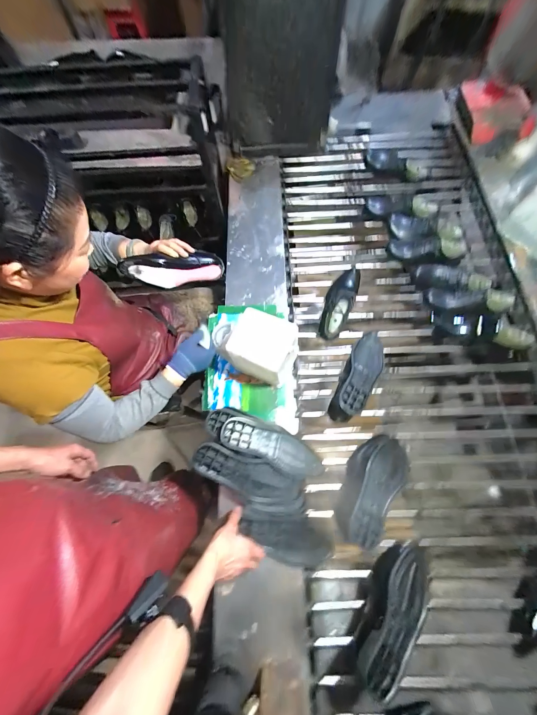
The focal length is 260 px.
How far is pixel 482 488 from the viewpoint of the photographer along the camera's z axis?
73.8cm

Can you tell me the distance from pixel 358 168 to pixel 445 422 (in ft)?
3.70

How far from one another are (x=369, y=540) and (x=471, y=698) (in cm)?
50.3

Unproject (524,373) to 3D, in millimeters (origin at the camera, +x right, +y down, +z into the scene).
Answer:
(826, 51, 828)

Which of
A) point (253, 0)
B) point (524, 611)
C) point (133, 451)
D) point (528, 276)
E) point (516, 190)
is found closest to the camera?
point (524, 611)

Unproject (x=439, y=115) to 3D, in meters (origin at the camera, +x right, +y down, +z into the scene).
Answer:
(0.803, -1.135, 1.206)

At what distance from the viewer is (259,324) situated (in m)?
0.69

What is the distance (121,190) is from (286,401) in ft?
3.61

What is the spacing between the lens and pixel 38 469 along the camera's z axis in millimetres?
524

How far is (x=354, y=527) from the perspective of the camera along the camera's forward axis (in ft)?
1.96

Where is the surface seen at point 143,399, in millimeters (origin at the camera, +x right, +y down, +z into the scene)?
(-314, 106, 644)

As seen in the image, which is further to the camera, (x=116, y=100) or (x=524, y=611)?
(x=116, y=100)

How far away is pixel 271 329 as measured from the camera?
676 millimetres

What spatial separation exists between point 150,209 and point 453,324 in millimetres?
1292

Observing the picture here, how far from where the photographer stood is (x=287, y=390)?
79.1 cm

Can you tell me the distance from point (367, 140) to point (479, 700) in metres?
1.99

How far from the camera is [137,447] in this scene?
1.47 m

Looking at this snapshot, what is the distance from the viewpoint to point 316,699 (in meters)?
0.63

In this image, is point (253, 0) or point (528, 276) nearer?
point (253, 0)

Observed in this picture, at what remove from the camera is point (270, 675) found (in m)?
0.55

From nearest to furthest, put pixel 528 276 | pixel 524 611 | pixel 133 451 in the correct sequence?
pixel 524 611 → pixel 528 276 → pixel 133 451

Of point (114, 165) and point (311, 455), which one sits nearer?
point (311, 455)

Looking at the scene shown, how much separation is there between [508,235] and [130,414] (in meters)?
1.42
